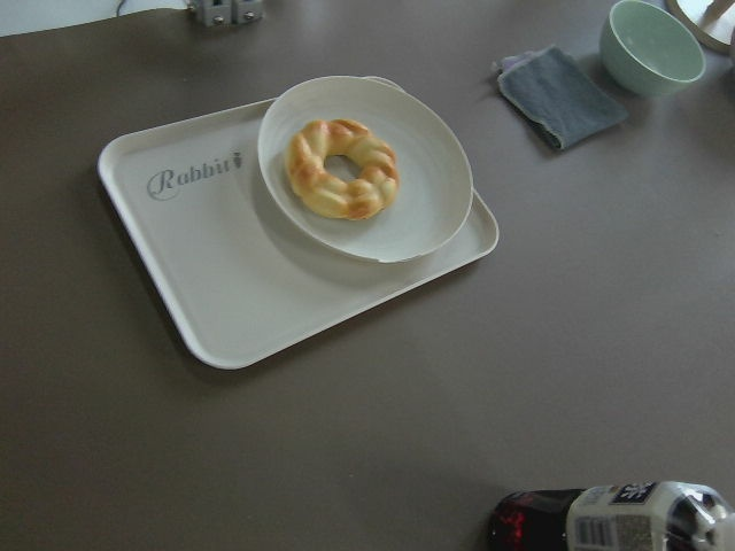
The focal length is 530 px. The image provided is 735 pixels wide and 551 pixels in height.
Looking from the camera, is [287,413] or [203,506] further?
[287,413]

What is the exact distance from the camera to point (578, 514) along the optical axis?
31.6cm

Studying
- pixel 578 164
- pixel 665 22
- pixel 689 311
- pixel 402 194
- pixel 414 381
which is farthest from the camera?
pixel 665 22

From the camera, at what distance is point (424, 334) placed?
1.487 ft

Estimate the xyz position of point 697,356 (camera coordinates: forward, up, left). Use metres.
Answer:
(0.527, -0.077, -0.326)

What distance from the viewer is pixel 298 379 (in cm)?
40.8

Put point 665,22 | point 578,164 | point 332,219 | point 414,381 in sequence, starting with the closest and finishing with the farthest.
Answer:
point 414,381, point 332,219, point 578,164, point 665,22

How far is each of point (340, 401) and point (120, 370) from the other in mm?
160

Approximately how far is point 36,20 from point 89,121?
0.263 meters

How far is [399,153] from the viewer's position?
1.704 ft

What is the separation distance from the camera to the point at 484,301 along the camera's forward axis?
1.589 ft

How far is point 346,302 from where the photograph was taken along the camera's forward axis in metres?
0.443

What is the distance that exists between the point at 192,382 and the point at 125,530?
0.331ft

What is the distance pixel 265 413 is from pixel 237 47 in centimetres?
35.7

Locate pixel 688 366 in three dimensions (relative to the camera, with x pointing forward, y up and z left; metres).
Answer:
(0.518, -0.086, -0.312)

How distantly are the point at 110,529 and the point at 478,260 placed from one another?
359 millimetres

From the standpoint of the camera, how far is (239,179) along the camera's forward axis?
46.3cm

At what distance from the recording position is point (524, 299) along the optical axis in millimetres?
498

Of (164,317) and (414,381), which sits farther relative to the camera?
(414,381)

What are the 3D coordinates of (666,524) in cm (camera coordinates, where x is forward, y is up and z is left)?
(26.1, -12.1, -14.7)

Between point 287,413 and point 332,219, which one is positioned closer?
point 287,413

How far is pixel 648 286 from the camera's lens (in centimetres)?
54.7

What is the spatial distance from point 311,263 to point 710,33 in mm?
720
